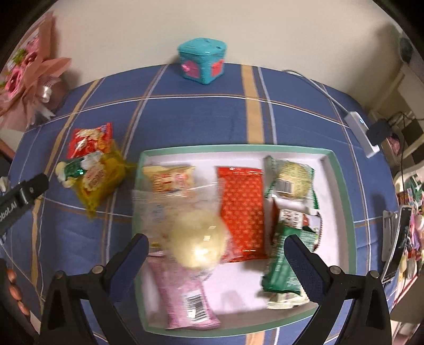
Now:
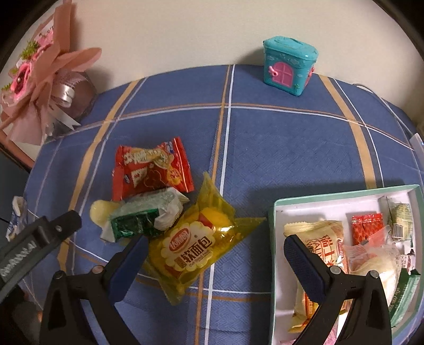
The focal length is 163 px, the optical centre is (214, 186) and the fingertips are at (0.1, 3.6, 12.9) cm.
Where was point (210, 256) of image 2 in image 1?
[104, 182]
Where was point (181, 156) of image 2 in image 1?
[110, 133]
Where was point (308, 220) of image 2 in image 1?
[166, 166]
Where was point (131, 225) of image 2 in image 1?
[72, 168]
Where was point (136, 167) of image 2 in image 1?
[80, 139]
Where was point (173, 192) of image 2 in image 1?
[98, 152]
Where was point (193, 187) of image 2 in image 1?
[111, 150]
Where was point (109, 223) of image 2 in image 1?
[63, 170]
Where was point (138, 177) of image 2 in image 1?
[80, 145]
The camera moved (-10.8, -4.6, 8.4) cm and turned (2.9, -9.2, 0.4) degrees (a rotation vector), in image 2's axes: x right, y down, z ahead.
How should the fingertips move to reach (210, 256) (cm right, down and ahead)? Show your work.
In image 1: (104, 182)
Lens distortion: too large to triangulate
Depth ≈ 10.8 cm
Right of the camera ≈ -0.3 cm
Down from the camera ≈ 4.9 cm
Offset = (right, down, depth) - fingertips = (-0.3, 4.9, 10.8) - (0.1, 3.6, 12.9) = (-0.4, 1.3, -2.1) cm
Between the fingers? yes
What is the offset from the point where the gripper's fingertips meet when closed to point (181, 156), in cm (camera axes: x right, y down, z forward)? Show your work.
In image 1: (110, 133)
Lens distortion: too large to triangulate
Depth ≈ 17.7 cm
Right of the camera = (x - centre x) · depth / focal length = (181 - 214) · 17.7 / 163 = -3.6 cm
Down from the camera = (y - centre y) · depth / focal length = (156 - 186) · 17.7 / 163 = -3.3 cm
Offset = (right, down, depth) - fingertips = (-3.6, -3.3, 17.7) - (0.1, 3.6, 12.9) = (-3.7, -6.9, 4.8) cm
Between the fingers? no
